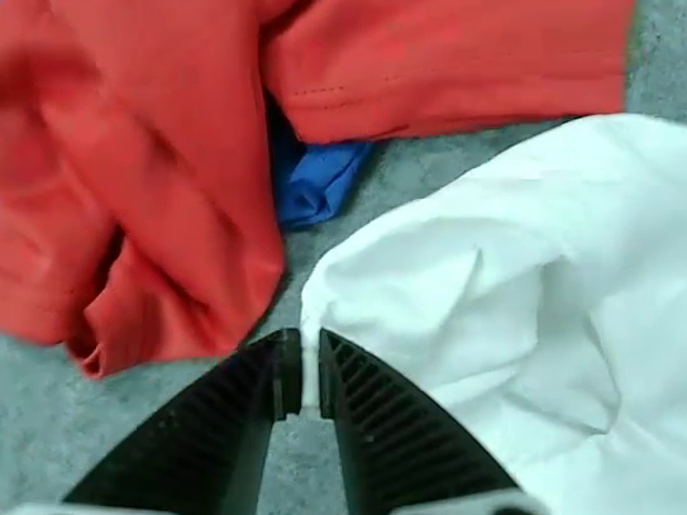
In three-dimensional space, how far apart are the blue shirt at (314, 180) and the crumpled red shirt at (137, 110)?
2.2 inches
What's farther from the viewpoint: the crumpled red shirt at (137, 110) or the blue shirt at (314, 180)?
The blue shirt
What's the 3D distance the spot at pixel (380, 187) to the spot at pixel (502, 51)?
2.2 inches
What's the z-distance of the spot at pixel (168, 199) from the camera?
6.6 inches
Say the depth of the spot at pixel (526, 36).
6.7 inches
